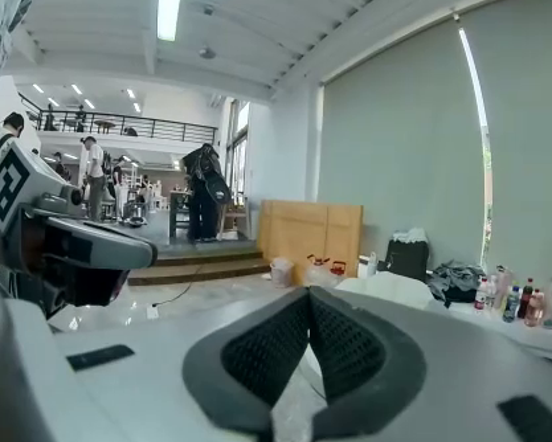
camera to point (404, 232) longer than camera to point (178, 253)? Return JSON.

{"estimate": false}

Tell me which of point (168, 143) and point (144, 219) is more distant from the lens. Return JSON.

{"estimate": "point (168, 143)"}

Between point (318, 252) and point (295, 262), what's the distance (metres)? Return JSON.

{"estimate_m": 0.42}

